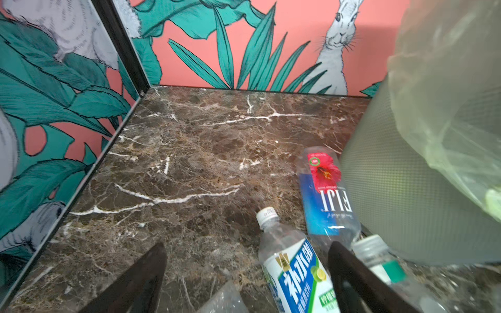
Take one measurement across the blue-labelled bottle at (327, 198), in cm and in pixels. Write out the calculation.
True size ≈ 6.4 cm
Edge pixels: (303, 203), (348, 194)
Size in the image = √((348 − 303)² + (203 − 194)²) = 46 px
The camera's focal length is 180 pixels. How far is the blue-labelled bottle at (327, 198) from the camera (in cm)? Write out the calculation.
Depth = focal length × true size ÷ size in the image = 180 × 6.4 ÷ 46 = 25.0 cm
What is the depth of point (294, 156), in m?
0.37
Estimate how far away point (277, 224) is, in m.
0.25
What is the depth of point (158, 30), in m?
0.43
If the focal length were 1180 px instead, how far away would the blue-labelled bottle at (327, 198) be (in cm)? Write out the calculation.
Depth = focal length × true size ÷ size in the image = 1180 × 6.4 ÷ 46 = 164.2 cm
